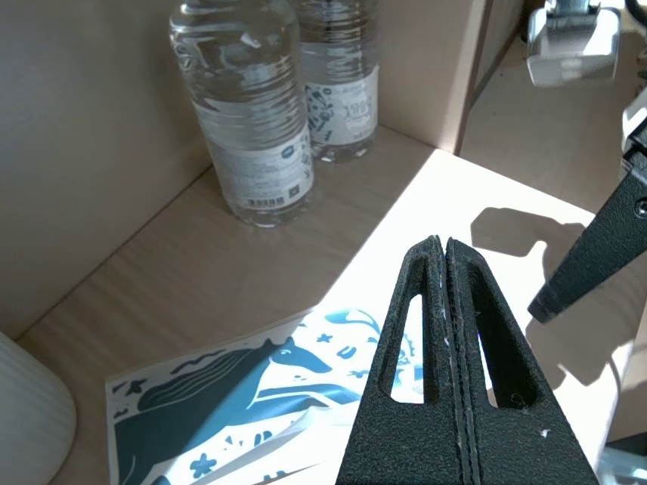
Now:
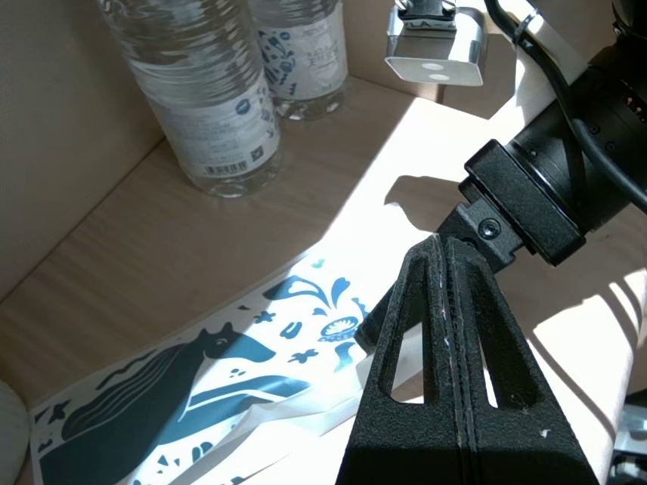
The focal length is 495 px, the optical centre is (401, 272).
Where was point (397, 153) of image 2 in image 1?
[417, 197]
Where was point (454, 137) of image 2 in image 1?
[470, 186]
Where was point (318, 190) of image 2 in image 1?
[344, 227]
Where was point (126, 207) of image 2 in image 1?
[171, 228]
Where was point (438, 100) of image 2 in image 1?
[456, 152]
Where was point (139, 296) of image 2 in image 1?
[179, 309]
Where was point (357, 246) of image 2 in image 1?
[375, 280]
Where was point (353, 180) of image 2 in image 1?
[375, 220]
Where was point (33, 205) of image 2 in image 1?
[94, 222]
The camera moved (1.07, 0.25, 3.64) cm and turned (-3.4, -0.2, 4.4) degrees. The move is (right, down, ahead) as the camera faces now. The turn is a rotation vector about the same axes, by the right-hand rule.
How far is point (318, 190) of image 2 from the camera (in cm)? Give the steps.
Match in image 1: (344, 227)
Lens distortion: small
With the camera's turn undone = (344, 227) rotated by (3.4, 0.2, -4.4) degrees = (341, 202)
Disparity in x = 341 - 318 = 23 px
Pixels from centre = 341 - 401 = -60 px
Depth = (focal length × move right - pixels from centre × move ahead) / disparity = (495 × 1.07 - (-60) × 3.64) / 23 = (529.65 - (-218.4)) / 23 = 748.05 / 23 = 32.5 cm
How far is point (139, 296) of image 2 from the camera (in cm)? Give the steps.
Match in image 1: (179, 309)
Lens distortion: small
With the camera's turn undone = (179, 309) rotated by (3.4, 0.2, -4.4) degrees = (184, 296)
Disparity in x = 184 - 139 = 45 px
Pixels from centre = 184 - 401 = -217 px
Depth = (focal length × move right - pixels from centre × move ahead) / disparity = (495 × 1.07 - (-217) × 3.64) / 45 = (529.65 - (-789.88)) / 45 = 1319.53 / 45 = 29.3 cm
